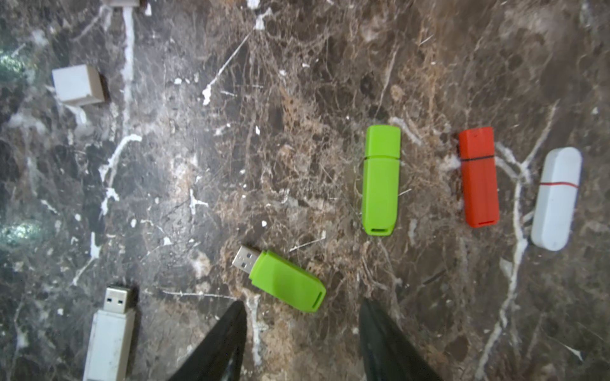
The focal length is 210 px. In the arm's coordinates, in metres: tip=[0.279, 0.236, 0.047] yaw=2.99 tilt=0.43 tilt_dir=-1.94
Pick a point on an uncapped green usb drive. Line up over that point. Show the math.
Uncapped green usb drive: at (283, 280)
Where the gripper would land: (301, 281)
Gap right in the image ≈ -0.010 m
Gap up in the image ≈ 0.001 m
Image right, in the arm's axes = (cos(yaw), sin(yaw)) = (cos(2.99), sin(2.99)) = (-0.989, 0.151)
Image up, in the arm's axes = (-sin(yaw), cos(yaw)) = (-0.151, -0.989)
Move = gap right * image right + gap up * image up = -0.010 * (-0.989, 0.151) + 0.001 * (-0.151, -0.989) = (0.010, -0.002) m
New position = tip + move = (0.279, 0.236) + (0.010, -0.002) = (0.289, 0.234) m
Length of the move = sqrt(0.010^2 + (-0.002)^2) = 0.010 m
Lined up already (within 0.02 m)? 0.010 < 0.02, so yes
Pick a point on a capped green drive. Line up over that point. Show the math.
Capped green drive: at (380, 184)
Where the gripper would land: (301, 281)
Gap right in the image ≈ 0.045 m
Gap up in the image ≈ 0.052 m
Image right, in the arm's axes = (cos(yaw), sin(yaw)) = (cos(2.99), sin(2.99)) = (-0.989, 0.151)
Image up, in the arm's axes = (-sin(yaw), cos(yaw)) = (-0.151, -0.989)
Move = gap right * image right + gap up * image up = 0.045 * (-0.989, 0.151) + 0.052 * (-0.151, -0.989) = (-0.052, -0.045) m
New position = tip + move = (0.279, 0.236) + (-0.052, -0.045) = (0.227, 0.191) m
Length of the move = sqrt((-0.052)^2 + (-0.045)^2) = 0.069 m
Lined up already (within 0.02 m)? 0.069 >= 0.02, so no
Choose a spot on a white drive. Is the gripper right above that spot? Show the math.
White drive: at (556, 197)
Where the gripper would land: (301, 281)
Gap right in the image ≈ 0.156 m
Gap up in the image ≈ 0.046 m
Image right, in the arm's axes = (cos(yaw), sin(yaw)) = (cos(2.99), sin(2.99)) = (-0.989, 0.151)
Image up, in the arm's axes = (-sin(yaw), cos(yaw)) = (-0.151, -0.989)
Move = gap right * image right + gap up * image up = 0.156 * (-0.989, 0.151) + 0.046 * (-0.151, -0.989) = (-0.161, -0.022) m
New position = tip + move = (0.279, 0.236) + (-0.161, -0.022) = (0.118, 0.214) m
Length of the move = sqrt((-0.161)^2 + (-0.022)^2) = 0.162 m
Lined up (within 0.02 m)? 0.162 >= 0.02, so no
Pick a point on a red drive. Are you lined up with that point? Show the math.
Red drive: at (479, 178)
Where the gripper would land: (301, 281)
Gap right in the image ≈ 0.105 m
Gap up in the image ≈ 0.056 m
Image right, in the arm's axes = (cos(yaw), sin(yaw)) = (cos(2.99), sin(2.99)) = (-0.989, 0.151)
Image up, in the arm's axes = (-sin(yaw), cos(yaw)) = (-0.151, -0.989)
Move = gap right * image right + gap up * image up = 0.105 * (-0.989, 0.151) + 0.056 * (-0.151, -0.989) = (-0.112, -0.040) m
New position = tip + move = (0.279, 0.236) + (-0.112, -0.040) = (0.167, 0.196) m
Length of the move = sqrt((-0.112)^2 + (-0.040)^2) = 0.119 m
Lined up (within 0.02 m)? 0.119 >= 0.02, so no
